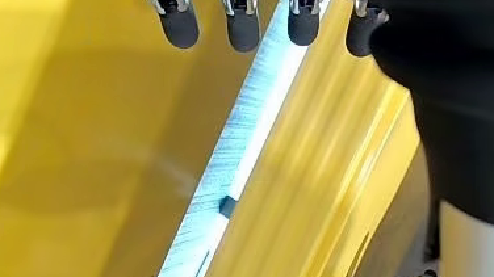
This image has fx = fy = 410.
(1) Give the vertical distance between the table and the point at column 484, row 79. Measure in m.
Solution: 0.38
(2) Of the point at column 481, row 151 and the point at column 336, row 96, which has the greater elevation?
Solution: point at column 481, row 151
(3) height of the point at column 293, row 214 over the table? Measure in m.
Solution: 0.34
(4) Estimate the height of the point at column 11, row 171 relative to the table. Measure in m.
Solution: 0.00
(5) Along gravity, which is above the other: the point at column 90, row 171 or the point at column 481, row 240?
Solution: point at column 481, row 240
